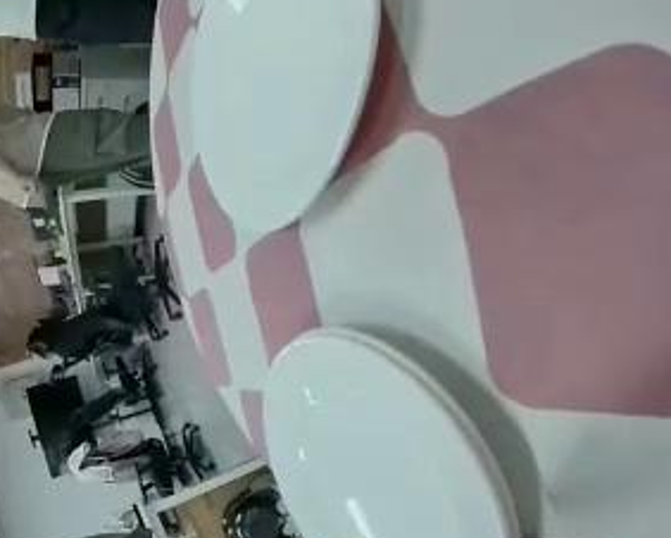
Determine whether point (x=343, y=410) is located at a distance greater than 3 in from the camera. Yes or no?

Yes

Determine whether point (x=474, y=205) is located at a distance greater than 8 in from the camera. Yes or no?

No

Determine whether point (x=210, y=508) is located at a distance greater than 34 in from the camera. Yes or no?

Yes

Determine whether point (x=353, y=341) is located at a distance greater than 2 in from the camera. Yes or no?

Yes

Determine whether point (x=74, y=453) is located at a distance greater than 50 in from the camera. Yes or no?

Yes

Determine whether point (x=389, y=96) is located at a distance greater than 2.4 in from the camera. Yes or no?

Yes

